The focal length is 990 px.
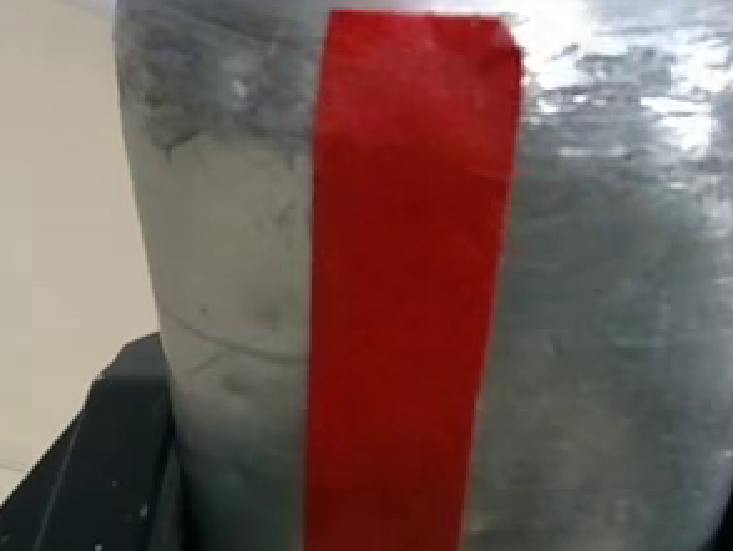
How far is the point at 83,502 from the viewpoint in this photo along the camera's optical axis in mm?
66

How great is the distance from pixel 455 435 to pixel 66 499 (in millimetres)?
28

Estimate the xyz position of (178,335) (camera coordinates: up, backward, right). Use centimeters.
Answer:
(-0.4, -6.5, -1.2)

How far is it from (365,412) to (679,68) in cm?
2.7

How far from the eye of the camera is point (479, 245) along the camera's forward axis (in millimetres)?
55

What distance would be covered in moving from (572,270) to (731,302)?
11 mm

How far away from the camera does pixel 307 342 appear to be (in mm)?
58

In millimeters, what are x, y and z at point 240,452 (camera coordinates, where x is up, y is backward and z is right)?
(-12, -64, -8)

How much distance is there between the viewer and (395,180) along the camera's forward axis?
54 millimetres

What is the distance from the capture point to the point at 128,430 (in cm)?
7.2

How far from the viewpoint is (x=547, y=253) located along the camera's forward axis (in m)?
0.056

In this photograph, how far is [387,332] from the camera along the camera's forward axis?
0.185 ft

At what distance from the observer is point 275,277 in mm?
57

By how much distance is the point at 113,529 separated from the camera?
6.4 cm

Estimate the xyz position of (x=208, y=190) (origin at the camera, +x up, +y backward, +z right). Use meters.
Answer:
(0.005, -0.059, -0.009)

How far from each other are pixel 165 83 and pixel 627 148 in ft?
0.089
